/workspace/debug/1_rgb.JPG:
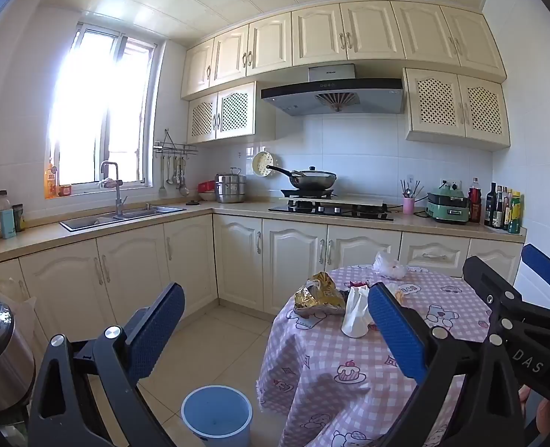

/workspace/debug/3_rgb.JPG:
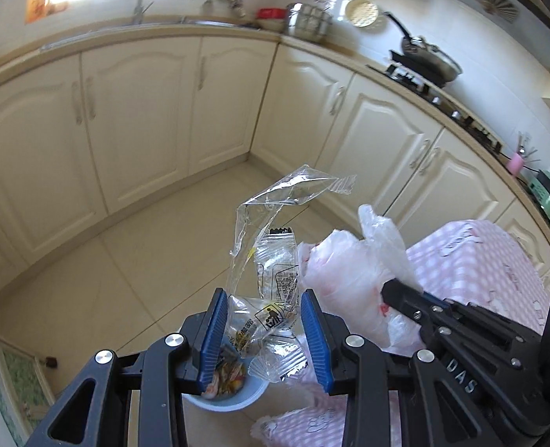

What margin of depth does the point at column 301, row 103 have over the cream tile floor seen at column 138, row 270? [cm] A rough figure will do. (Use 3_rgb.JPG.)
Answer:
22 centimetres
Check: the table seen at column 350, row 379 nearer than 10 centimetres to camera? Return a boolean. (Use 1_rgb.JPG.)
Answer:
False
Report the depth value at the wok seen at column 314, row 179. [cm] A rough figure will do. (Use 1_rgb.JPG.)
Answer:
144 centimetres
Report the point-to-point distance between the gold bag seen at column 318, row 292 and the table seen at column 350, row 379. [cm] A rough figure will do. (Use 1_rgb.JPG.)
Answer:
21 centimetres
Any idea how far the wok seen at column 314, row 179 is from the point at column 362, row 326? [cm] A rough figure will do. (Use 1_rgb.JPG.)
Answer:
117 centimetres
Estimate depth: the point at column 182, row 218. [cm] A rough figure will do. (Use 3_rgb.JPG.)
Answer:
103 centimetres
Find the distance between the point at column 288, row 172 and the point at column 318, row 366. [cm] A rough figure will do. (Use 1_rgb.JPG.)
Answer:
123 centimetres
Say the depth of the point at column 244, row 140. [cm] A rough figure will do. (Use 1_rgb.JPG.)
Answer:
187 centimetres
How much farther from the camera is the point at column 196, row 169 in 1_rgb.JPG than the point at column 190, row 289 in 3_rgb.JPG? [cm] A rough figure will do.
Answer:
125 centimetres
